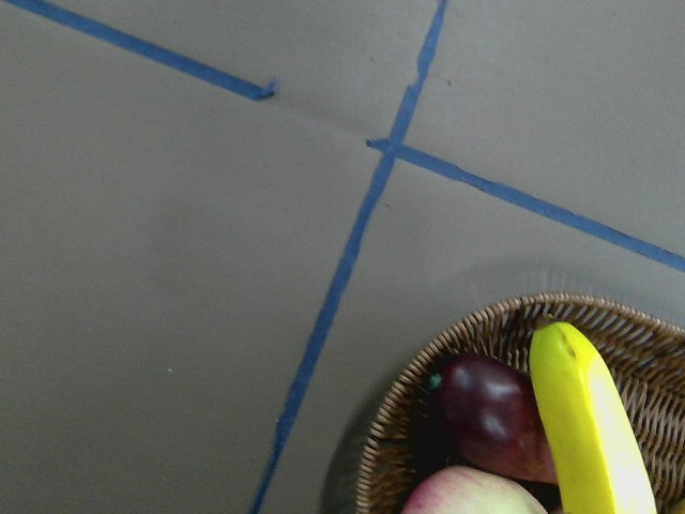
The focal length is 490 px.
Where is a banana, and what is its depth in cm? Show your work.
Position in the image: (593, 444)
Opposite edges: (545, 431), (625, 411)
Size in the image = sqrt((625 - 545)^2 + (431 - 411)^2) = 82 px
Physical size: about 3.8 cm
Depth = focal length * physical size / size in the image = 490 * 3.8 / 82 = 22.7 cm
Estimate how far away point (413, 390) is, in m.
0.279
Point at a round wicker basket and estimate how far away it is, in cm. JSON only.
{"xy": [640, 347], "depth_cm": 30.6}
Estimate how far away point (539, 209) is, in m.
0.337
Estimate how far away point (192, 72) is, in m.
0.314
